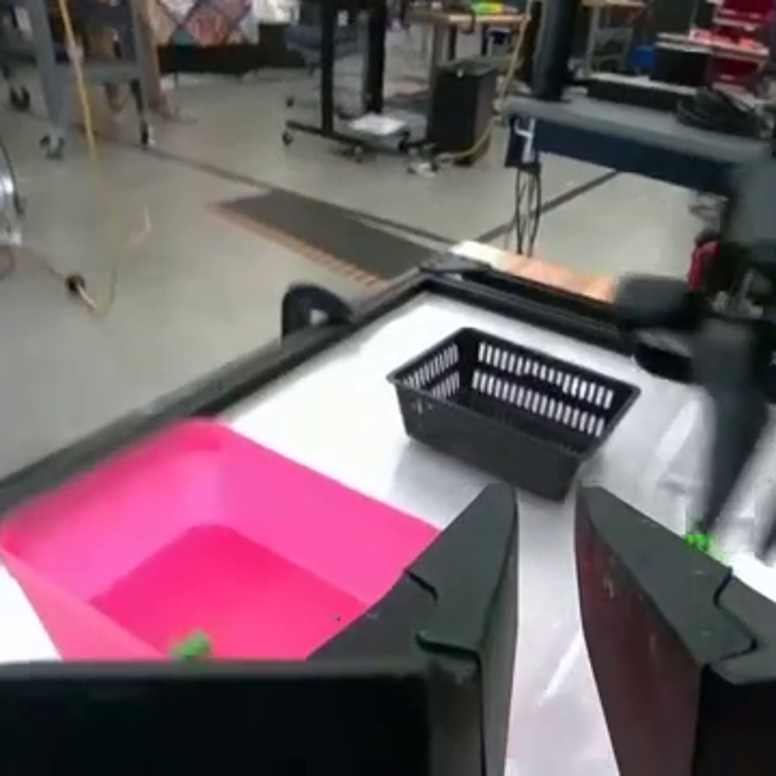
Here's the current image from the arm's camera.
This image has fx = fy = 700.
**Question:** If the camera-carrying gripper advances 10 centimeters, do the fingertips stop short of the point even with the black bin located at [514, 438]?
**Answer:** Yes

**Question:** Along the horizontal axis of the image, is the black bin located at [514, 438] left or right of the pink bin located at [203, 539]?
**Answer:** right

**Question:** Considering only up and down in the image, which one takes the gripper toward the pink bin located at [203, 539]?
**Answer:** down

